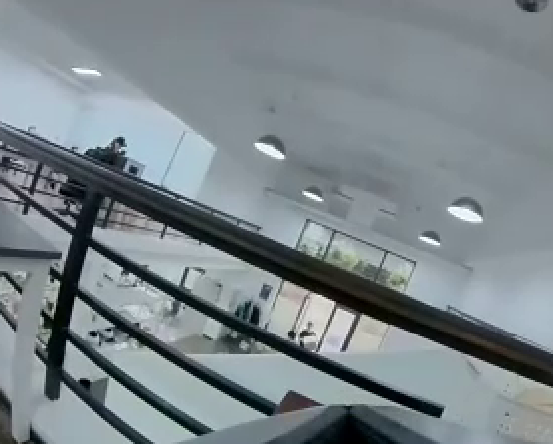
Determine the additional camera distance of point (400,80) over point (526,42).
1.63 m.
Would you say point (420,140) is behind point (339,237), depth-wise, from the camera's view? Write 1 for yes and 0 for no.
0
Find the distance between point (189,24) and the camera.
4.22 m.
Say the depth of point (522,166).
3.70 m.
